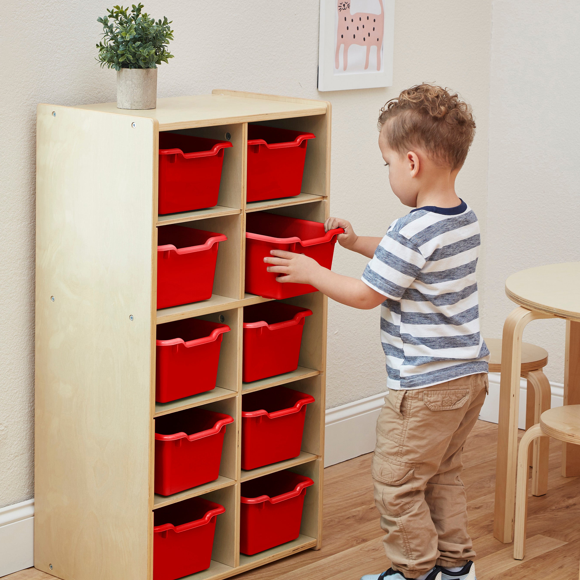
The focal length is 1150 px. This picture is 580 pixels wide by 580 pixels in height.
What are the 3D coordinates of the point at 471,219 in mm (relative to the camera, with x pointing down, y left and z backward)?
(-148, -380, -2411)

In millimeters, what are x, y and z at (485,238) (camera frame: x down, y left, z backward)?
(-176, -664, -3909)

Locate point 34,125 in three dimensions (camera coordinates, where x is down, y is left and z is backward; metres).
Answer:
(-0.37, 0.57, -2.55)

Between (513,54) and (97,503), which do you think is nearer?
(97,503)

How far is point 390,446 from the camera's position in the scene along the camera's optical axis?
2460mm

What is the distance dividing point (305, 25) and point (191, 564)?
1.51 meters

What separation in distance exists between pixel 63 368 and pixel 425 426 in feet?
2.65

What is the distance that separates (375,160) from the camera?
3.48 metres

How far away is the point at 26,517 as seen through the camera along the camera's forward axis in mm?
2672

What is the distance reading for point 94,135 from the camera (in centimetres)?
239

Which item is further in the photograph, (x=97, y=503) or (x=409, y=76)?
(x=409, y=76)

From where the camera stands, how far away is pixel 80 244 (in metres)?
2.46

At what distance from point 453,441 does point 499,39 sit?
173 centimetres

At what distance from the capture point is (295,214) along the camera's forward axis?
274 cm

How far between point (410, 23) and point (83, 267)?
5.02ft

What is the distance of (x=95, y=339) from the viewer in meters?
2.46

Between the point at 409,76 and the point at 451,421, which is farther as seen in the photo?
the point at 409,76

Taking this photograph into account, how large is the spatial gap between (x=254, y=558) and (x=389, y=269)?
2.67 feet

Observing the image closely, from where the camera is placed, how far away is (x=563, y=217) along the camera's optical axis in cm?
371

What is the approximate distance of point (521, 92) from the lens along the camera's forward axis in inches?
148

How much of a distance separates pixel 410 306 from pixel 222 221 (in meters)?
0.46
